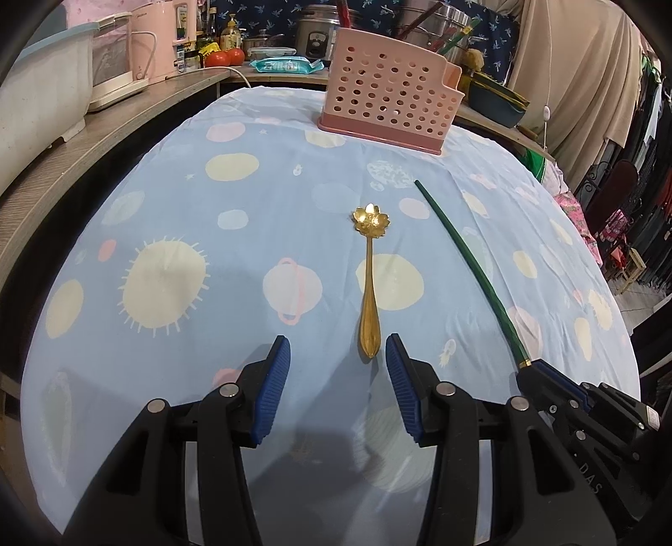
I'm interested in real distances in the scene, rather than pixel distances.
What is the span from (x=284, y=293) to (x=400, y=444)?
0.335 feet

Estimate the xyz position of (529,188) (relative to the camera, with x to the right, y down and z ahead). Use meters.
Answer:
(0.346, -0.151, 0.349)

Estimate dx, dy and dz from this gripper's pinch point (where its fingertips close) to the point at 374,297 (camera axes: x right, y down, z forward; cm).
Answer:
(2.2, -2.0, 2.1)

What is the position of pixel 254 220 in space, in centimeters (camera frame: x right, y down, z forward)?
(-5.9, -3.7, 17.5)

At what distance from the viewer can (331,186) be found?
0.216 meters

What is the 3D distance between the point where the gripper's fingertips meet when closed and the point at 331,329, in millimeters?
7

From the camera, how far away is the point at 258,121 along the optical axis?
283 mm

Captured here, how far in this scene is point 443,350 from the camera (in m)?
0.137

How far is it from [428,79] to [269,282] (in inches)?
12.00

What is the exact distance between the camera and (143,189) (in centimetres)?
17.9

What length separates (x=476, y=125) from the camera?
59.6cm

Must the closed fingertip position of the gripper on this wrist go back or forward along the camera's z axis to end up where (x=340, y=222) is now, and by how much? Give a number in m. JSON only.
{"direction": "forward", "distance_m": 0.058}

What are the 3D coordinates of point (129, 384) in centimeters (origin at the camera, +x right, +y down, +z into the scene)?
(-10.7, 5.8, 9.1)

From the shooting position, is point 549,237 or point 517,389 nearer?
point 517,389

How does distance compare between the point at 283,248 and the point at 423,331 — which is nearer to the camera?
the point at 423,331

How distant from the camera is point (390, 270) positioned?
0.168m

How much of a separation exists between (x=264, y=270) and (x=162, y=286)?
0.215 feet

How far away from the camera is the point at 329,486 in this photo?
8.5 centimetres

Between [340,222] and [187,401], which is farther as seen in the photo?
[340,222]

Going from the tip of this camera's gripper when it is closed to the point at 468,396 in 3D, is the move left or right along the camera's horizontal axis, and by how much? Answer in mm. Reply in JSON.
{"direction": "right", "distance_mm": 43}

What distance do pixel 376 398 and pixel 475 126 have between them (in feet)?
2.624

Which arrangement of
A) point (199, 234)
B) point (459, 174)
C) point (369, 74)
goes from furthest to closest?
point (459, 174), point (369, 74), point (199, 234)

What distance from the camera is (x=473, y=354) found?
13.8cm

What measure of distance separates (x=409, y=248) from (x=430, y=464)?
0.144 meters

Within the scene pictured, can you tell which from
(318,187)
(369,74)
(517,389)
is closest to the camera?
(517,389)

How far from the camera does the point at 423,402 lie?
0.231 ft

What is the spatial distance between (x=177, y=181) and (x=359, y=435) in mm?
237
